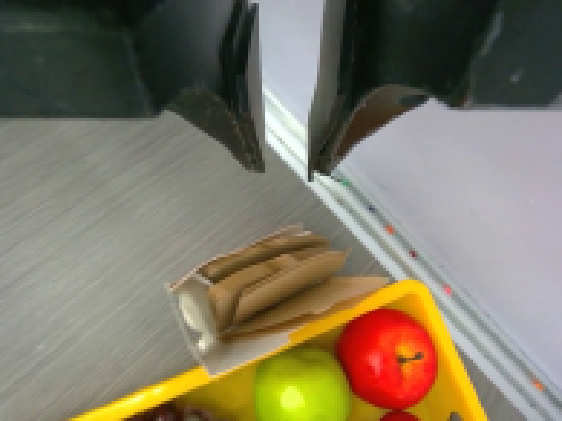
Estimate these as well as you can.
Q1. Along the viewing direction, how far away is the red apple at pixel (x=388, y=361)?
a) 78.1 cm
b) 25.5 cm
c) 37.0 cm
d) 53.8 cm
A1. b

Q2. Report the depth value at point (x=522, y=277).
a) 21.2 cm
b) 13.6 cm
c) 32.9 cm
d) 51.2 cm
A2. c

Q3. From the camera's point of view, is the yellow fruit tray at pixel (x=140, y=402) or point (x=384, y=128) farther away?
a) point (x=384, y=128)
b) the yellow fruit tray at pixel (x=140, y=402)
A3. a

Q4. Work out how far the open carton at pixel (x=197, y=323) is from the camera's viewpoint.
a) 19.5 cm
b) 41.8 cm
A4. a

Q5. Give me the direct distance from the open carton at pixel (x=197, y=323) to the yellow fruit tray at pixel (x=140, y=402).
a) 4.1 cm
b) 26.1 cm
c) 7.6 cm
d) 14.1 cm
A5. c

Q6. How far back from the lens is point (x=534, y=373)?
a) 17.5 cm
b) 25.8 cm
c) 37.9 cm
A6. c

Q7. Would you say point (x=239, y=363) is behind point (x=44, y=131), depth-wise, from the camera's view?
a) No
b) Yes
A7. a

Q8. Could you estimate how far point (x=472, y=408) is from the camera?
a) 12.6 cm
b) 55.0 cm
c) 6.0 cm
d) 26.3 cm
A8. d

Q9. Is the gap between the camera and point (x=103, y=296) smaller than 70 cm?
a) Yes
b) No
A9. a

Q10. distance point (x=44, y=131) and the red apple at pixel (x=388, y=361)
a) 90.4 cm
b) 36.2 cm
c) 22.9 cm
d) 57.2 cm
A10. b

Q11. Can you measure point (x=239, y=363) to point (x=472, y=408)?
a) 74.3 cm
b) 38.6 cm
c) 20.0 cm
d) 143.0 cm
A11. c

